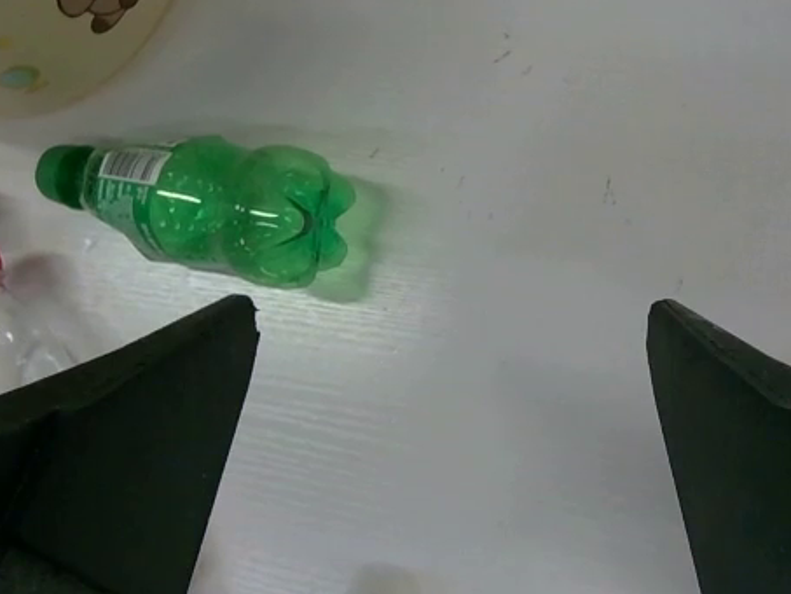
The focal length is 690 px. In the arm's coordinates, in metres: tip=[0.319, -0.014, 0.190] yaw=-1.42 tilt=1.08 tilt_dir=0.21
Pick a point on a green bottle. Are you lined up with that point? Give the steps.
Green bottle: at (201, 203)
Where the gripper would land, going straight down: (501, 343)
Gap right in the picture ≈ -0.120 m
Gap up in the picture ≈ 0.055 m
Picture right, in the arm's axes = (cos(yaw), sin(yaw)) = (cos(-1.42), sin(-1.42)) = (0.150, -0.989)
Picture up, in the arm's axes = (-sin(yaw), cos(yaw)) = (0.989, 0.150)
Move = gap right · picture right + gap up · picture up = -0.120 · (0.150, -0.989) + 0.055 · (0.989, 0.150) = (0.036, 0.127) m
Target = tip + move = (0.319, -0.014) + (0.036, 0.127) = (0.355, 0.113) m
Length of the move = √(0.036² + 0.127²) = 0.132 m
Lined up (within 0.02 m)? 0.132 ≥ 0.02, so no
